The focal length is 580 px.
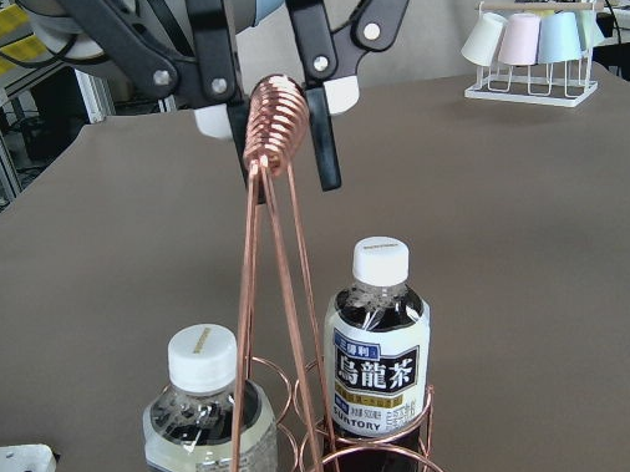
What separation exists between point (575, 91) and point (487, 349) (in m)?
0.811

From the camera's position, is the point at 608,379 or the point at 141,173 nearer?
the point at 608,379

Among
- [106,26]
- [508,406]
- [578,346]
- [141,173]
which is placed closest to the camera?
[106,26]

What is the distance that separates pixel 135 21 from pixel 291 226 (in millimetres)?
636

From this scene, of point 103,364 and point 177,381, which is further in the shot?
point 103,364

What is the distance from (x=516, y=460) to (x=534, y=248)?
31.7 cm

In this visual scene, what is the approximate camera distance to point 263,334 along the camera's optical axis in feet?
1.990

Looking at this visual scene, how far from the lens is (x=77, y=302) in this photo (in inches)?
27.66

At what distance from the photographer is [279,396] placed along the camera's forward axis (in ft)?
1.718

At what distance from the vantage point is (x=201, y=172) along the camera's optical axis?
1035 mm

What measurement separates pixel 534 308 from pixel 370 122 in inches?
25.86

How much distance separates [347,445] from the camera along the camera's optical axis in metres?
0.341

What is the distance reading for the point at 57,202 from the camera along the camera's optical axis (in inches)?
39.04

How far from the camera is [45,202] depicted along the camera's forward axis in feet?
3.277

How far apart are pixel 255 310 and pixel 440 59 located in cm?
156.6

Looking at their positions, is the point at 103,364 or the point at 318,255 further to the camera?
the point at 318,255

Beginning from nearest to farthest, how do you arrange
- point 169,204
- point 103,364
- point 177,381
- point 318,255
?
point 177,381 < point 103,364 < point 318,255 < point 169,204

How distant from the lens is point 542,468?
43.0 centimetres

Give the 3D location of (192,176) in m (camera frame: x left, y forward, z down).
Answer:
(0.220, 1.028, -0.107)

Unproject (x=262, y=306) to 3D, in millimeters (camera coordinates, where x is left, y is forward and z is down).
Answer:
(60, 650, 81)

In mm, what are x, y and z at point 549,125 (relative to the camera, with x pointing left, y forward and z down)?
(-415, 1037, -196)

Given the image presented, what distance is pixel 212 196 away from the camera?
0.939 m
